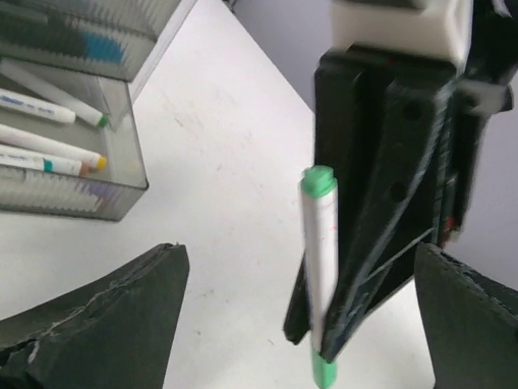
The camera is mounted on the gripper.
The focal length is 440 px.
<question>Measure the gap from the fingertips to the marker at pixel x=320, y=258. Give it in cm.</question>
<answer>Approx. 3.2 cm</answer>
